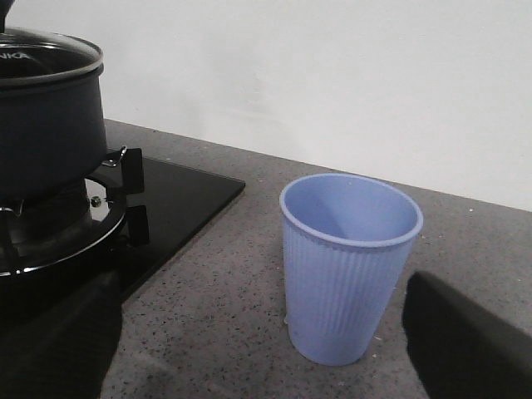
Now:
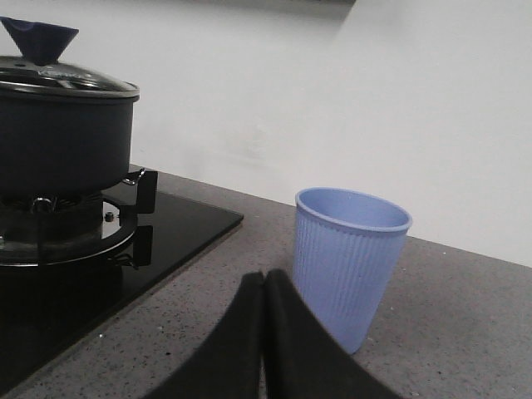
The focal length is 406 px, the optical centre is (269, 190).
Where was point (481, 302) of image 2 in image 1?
[510, 275]
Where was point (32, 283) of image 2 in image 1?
[9, 296]
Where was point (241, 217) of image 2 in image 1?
[242, 185]
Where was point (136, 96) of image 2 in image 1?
[99, 67]
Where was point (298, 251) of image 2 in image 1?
[287, 260]
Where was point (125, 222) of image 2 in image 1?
[113, 207]
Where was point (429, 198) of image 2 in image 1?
[455, 147]
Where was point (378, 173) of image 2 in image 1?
[395, 121]
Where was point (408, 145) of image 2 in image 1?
[430, 87]
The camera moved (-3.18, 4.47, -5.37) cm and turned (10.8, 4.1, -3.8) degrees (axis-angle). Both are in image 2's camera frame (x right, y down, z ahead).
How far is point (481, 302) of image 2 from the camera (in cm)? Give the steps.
In image 1: (510, 275)
Lens distortion: small
With the camera's turn undone = (510, 275) rotated by (-10.8, -4.1, 3.8) degrees = (477, 370)
Shift in y = 370 − 302 = 68 px
Pixels from centre = 370 − 190 = 180 px
Depth = (focal length × move down − pixels from centre × move ahead) ÷ shift = (406 × 4.47 − 180 × (-5.37)) ÷ 68 = (1814.82 − (-966.6)) ÷ 68 = 2781.42 ÷ 68 = 40.9 cm
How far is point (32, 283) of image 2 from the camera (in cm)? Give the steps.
In image 1: (9, 296)
Lens distortion: small
With the camera's turn undone = (9, 296) rotated by (-10.8, -4.1, 3.8) degrees = (-64, 370)
Shift in x = -64 − 32 = -96 px
Pixels from centre = -64 − 269 = -333 px
Depth = (focal length × move right − pixels from centre × move ahead) ÷ shift = (406 × (-3.18) − (-333) × (-5.37)) ÷ (-96) = (-1291.08 − 1788.21) ÷ (-96) = -3079.29 ÷ (-96) = 32.1 cm
